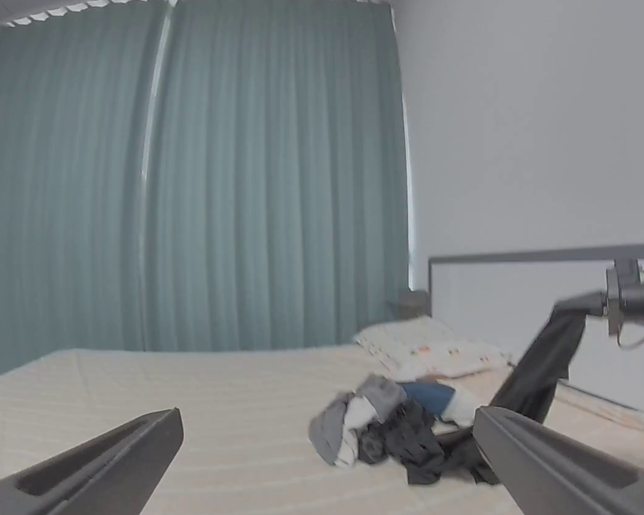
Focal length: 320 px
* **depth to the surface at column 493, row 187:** 1.2m
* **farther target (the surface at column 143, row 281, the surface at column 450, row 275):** the surface at column 143, row 281
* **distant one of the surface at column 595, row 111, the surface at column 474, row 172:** the surface at column 474, row 172
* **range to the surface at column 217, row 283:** 1.9m
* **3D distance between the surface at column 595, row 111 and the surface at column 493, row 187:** 0.5m
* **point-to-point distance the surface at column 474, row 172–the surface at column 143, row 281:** 1.9m
